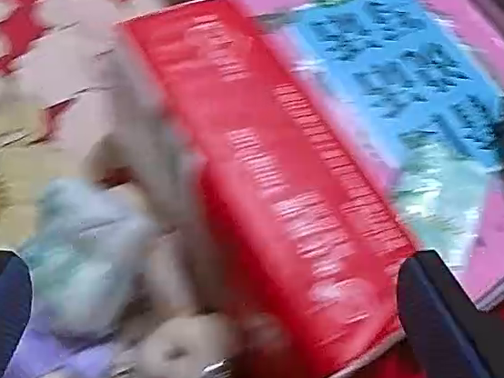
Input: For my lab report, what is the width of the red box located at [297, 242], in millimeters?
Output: Probably around 79 mm.
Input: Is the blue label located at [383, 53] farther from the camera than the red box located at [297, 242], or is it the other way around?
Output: I think the blue label.
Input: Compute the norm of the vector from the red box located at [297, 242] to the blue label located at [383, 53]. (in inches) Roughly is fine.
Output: Around 8 in, point to point.
